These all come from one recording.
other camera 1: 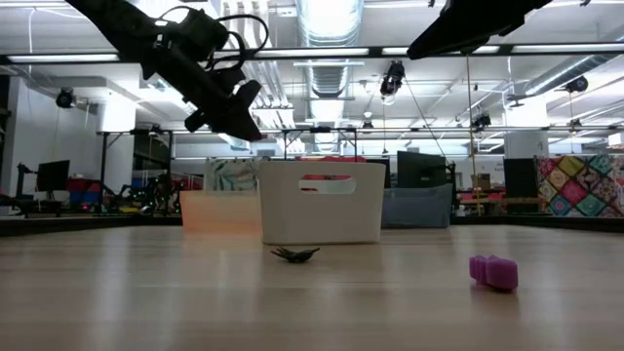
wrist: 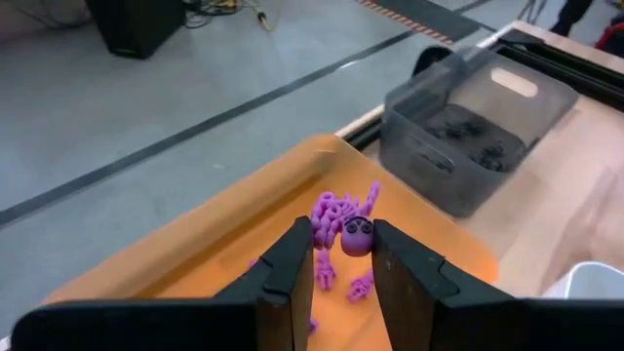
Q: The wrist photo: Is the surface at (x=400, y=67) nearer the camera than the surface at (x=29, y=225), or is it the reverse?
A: surface at (x=29, y=225)
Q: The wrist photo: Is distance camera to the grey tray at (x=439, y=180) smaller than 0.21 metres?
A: no
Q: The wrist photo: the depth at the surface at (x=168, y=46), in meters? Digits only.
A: 2.15
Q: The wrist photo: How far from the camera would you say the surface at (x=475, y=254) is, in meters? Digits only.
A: 0.24
